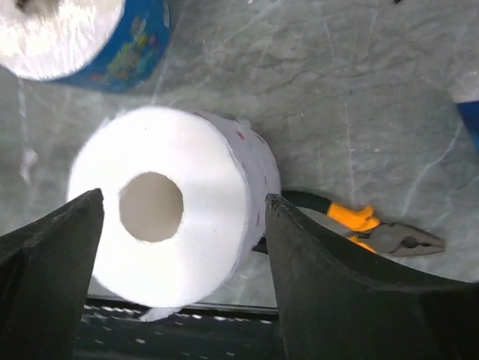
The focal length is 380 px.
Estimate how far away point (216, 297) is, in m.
0.329
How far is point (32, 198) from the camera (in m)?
0.361
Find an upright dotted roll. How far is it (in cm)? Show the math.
Position in the image: (172, 202)
Edge pixels: (147, 107), (210, 294)
Size in pixels = sqrt((210 - 147)^2 + (294 - 107)^2) = 197 px
Real size: about 10.4 cm
Distance from the camera = focal length * real size / size in pixels = 380 * 10.4 / 197 = 20.1 cm
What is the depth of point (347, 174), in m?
0.299
